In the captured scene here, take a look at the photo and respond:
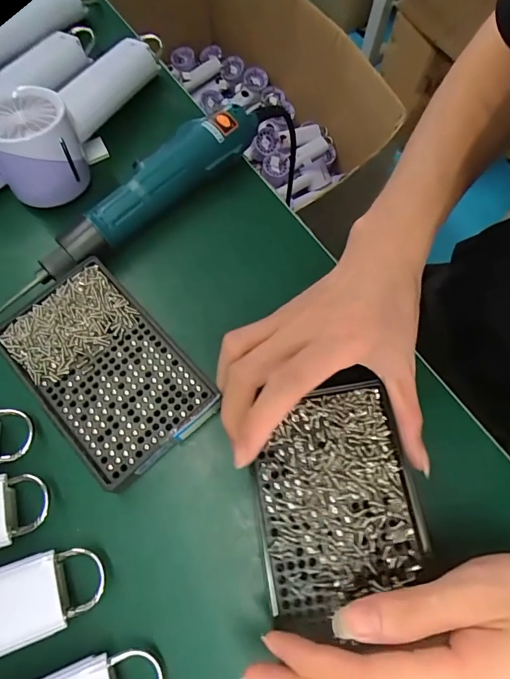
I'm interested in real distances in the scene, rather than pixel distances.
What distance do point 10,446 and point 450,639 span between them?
268 mm

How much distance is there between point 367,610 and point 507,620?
5.7cm

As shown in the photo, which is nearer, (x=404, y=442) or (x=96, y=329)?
(x=404, y=442)

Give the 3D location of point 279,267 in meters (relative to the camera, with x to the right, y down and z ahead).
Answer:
(0.021, -0.064, 0.364)

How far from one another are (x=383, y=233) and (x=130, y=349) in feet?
0.615

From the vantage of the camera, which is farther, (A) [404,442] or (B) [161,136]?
(B) [161,136]

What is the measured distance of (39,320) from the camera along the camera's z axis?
280mm

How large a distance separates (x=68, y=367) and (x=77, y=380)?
11 mm

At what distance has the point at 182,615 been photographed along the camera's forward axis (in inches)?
10.03

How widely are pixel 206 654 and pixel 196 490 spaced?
0.090 meters

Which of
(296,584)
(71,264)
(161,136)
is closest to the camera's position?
(296,584)

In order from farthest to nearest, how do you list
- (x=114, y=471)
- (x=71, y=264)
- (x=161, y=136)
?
(x=161, y=136) → (x=71, y=264) → (x=114, y=471)

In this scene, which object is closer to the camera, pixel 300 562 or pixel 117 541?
pixel 300 562

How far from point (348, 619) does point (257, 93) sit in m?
1.339

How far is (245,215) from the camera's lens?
34.4 centimetres

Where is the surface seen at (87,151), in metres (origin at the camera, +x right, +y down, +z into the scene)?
(-0.139, -0.157, 0.341)

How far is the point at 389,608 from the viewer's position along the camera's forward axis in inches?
7.61

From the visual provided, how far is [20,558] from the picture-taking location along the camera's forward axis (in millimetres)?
243

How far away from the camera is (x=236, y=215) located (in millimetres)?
341

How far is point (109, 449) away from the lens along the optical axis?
0.264m

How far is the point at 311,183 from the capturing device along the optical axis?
3.434 feet

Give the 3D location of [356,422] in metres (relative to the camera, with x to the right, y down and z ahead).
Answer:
(0.060, 0.049, 0.252)

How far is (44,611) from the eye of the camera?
230mm
